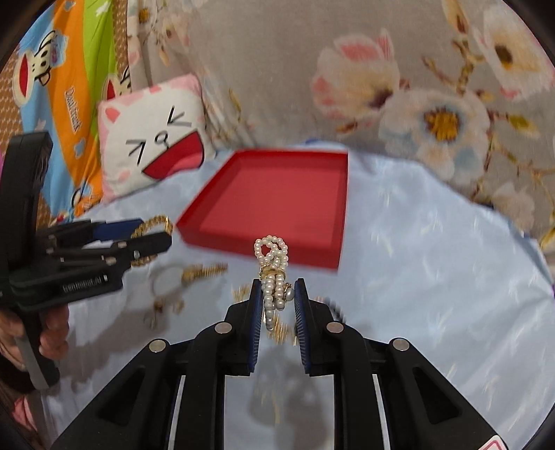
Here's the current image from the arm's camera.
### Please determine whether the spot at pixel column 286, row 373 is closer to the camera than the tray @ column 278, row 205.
yes

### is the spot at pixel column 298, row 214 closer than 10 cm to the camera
no

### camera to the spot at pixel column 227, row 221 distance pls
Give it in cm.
36.6 cm

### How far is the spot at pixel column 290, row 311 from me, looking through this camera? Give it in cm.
23.5 cm

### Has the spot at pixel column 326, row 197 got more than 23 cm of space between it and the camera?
yes

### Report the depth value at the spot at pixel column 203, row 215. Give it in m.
0.371 m

